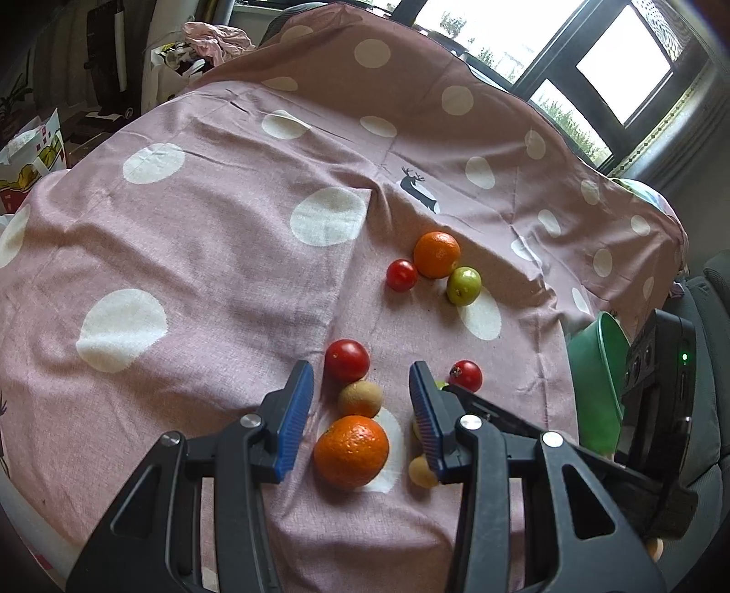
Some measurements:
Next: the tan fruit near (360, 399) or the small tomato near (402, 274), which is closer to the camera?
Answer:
tan fruit
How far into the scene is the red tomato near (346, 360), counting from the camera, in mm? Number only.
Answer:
163
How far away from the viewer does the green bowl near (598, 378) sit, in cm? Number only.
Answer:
20.9
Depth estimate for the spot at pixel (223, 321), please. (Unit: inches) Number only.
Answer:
6.3
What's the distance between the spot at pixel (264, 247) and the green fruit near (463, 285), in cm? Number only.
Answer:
17.3
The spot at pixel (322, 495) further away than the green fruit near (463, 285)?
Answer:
no
